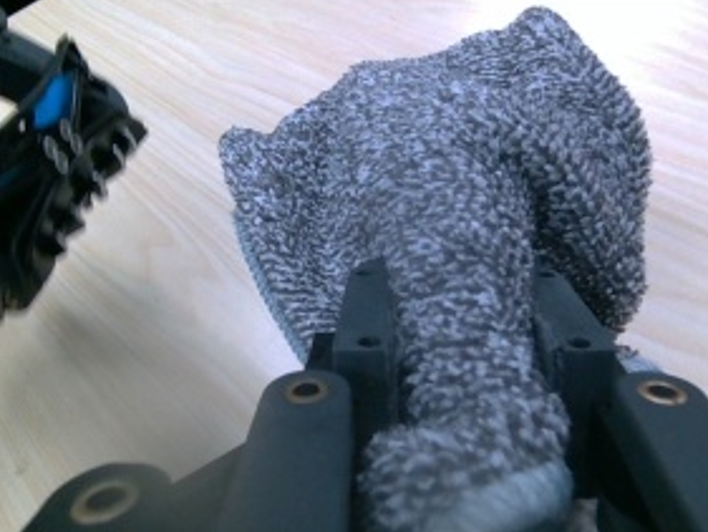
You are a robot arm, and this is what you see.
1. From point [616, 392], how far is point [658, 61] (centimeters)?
Going straight from point [616, 392] to point [658, 61] covers 28.4 cm.
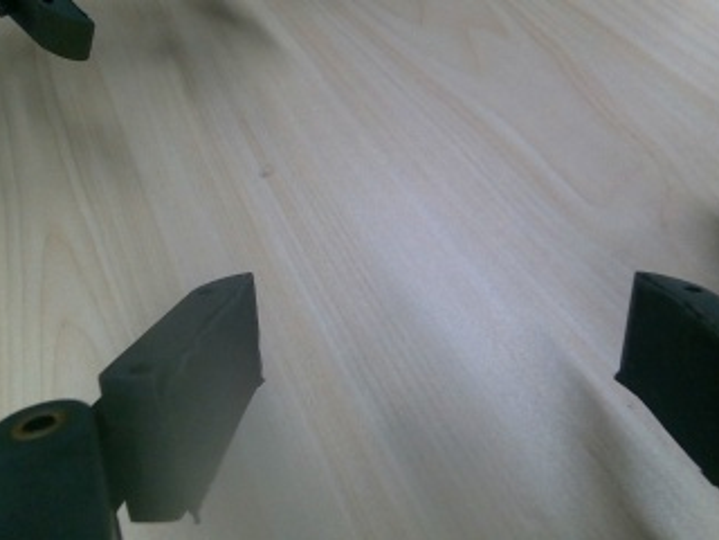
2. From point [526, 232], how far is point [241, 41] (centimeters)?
Going straight from point [526, 232] to point [241, 41] covers 15.8 cm.
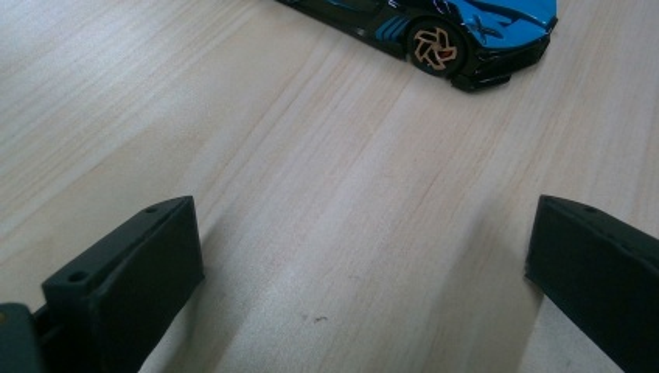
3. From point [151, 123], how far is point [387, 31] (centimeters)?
Going straight from point [151, 123] to point [387, 31] covers 9.4 cm.
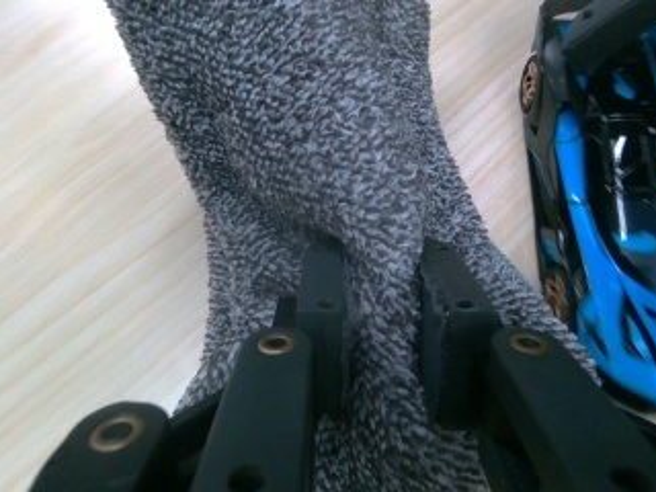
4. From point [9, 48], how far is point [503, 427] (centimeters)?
Going straight from point [9, 48] to point [503, 427] covers 25.8 cm.
